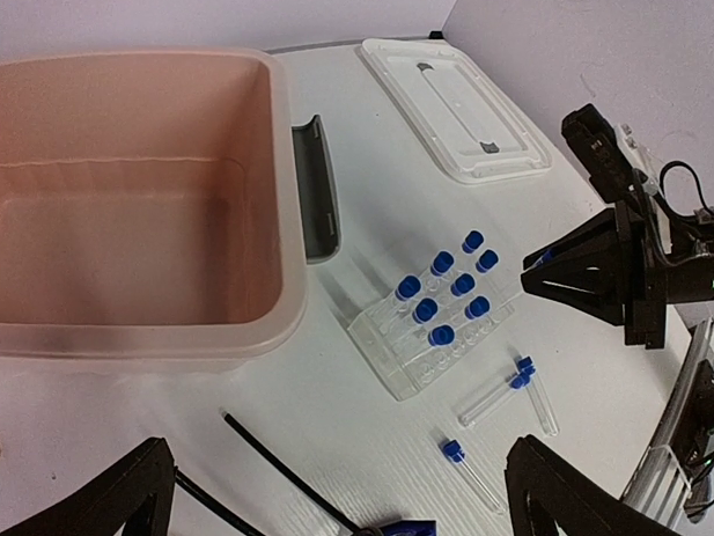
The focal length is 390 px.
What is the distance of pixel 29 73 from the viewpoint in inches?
7.46

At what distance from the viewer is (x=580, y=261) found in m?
0.23

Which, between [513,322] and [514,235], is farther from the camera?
[514,235]

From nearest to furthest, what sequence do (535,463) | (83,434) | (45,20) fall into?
(535,463) → (83,434) → (45,20)

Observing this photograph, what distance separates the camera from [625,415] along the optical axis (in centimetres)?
36.9

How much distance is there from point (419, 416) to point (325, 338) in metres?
0.10

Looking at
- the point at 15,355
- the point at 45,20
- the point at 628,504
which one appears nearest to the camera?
the point at 15,355

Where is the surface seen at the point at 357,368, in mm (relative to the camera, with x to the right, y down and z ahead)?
(0, 81, 310)

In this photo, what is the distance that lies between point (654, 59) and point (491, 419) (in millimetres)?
562

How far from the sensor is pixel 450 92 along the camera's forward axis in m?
0.56

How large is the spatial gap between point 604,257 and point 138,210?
1.199 feet

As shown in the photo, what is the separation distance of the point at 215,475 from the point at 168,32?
1.571 ft

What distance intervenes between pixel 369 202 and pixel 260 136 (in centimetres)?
18.1

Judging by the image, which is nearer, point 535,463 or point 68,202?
point 535,463

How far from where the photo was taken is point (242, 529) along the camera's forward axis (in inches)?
6.00

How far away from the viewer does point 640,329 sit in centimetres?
19.9

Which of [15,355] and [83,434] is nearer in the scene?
[15,355]

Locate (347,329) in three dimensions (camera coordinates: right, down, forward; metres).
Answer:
(-0.008, 0.051, 0.324)

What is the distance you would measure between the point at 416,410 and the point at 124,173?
0.32m

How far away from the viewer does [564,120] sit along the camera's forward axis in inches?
7.73

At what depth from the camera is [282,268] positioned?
0.17 m

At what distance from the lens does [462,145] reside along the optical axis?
49.3 cm

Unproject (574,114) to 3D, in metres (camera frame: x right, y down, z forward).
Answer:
(0.125, -0.087, 0.190)
